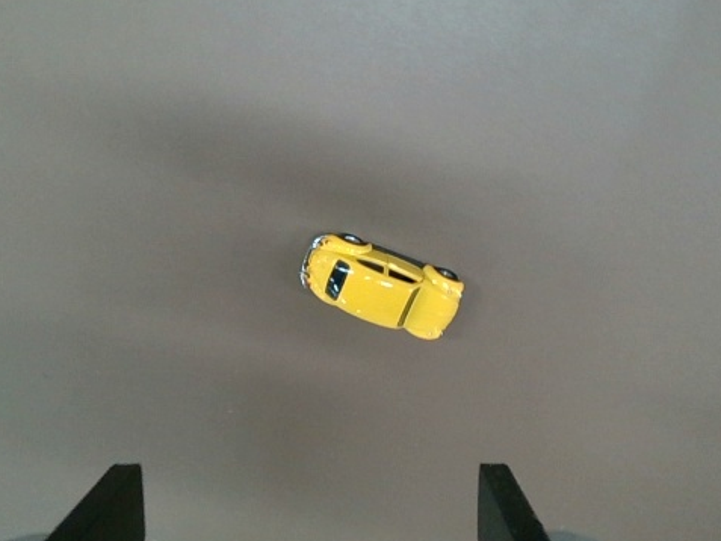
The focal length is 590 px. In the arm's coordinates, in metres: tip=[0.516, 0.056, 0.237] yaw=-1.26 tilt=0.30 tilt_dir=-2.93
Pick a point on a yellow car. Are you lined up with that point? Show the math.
Yellow car: at (380, 286)
Where the gripper would land: (344, 212)
Offset right in the picture ≈ 0.024 m
Offset up in the picture ≈ -0.038 m
Picture right, in the arm's axes = (cos(yaw), sin(yaw)) = (cos(-1.26), sin(-1.26)) = (0.306, -0.952)
Picture up, in the arm's axes = (-sin(yaw), cos(yaw)) = (0.952, 0.306)
Move = offset right · picture right + offset up · picture up = 0.024 · (0.306, -0.952) + (-0.038) · (0.952, 0.306) = (-0.029, -0.034) m
Target = tip + move = (0.516, 0.056) + (-0.029, -0.034) = (0.487, 0.022) m
Distance to move = √((-0.029)² + (-0.034)²) = 0.045 m
Lined up (within 0.02 m)? 0.045 ≥ 0.02, so no
